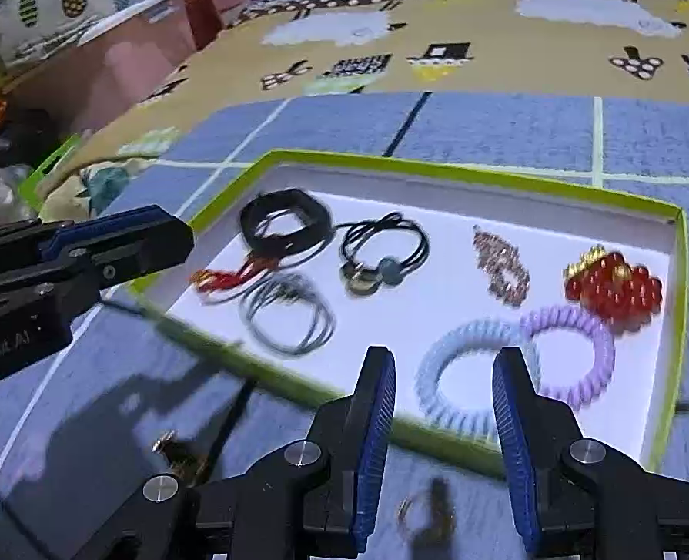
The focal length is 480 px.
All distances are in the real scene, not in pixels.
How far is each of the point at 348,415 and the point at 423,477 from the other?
0.102 meters

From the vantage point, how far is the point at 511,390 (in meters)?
0.098

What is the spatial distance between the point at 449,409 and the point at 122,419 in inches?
7.02

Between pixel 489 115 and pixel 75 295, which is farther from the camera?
pixel 489 115

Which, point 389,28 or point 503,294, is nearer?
point 503,294

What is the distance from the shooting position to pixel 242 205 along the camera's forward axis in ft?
1.074

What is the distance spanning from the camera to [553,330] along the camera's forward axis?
8.00 inches

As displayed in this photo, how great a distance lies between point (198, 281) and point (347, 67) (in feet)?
1.753

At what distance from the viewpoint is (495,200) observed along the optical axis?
0.260m

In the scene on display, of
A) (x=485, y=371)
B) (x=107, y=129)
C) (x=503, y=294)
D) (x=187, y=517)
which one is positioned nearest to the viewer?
(x=187, y=517)

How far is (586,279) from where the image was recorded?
0.668 feet

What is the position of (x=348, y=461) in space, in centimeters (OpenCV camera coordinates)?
(0.0, 3.3, 8.2)

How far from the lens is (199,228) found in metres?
0.302

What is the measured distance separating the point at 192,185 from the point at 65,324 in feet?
0.995

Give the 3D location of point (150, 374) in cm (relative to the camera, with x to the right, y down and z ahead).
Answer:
(-11.5, 5.5, 25.7)

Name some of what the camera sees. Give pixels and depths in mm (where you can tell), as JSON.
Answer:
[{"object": "green-rimmed white tray", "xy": [671, 313]}, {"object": "red bead bracelet", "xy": [617, 287]}, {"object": "rhinestone hair clip", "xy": [502, 263], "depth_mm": 240}]

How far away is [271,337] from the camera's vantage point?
0.252m

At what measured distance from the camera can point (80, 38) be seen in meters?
0.872
